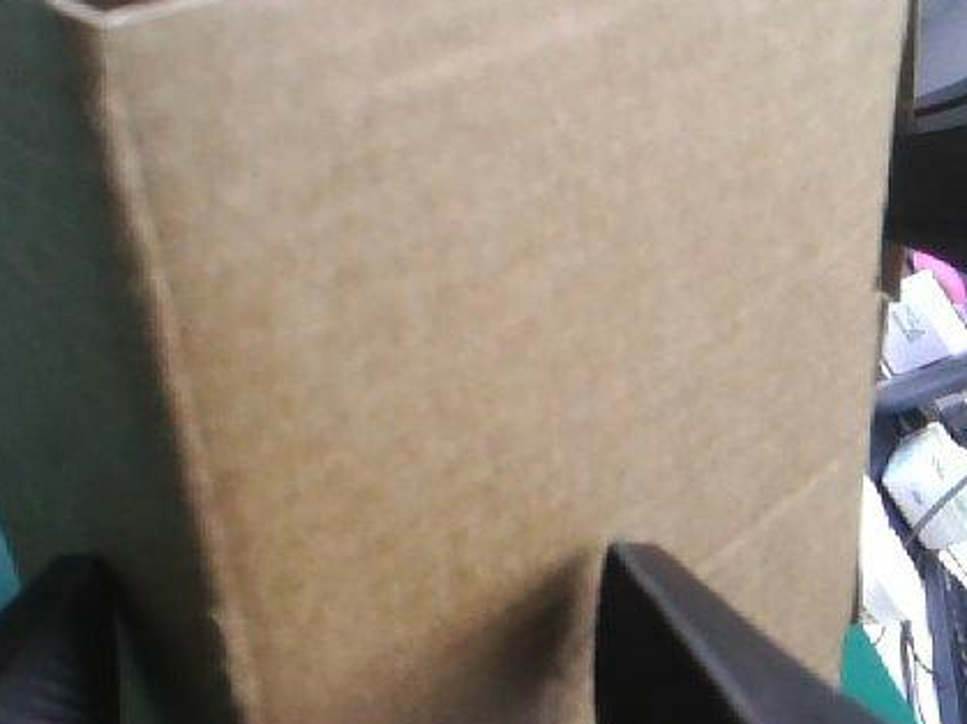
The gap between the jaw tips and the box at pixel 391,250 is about 0.05 metres.
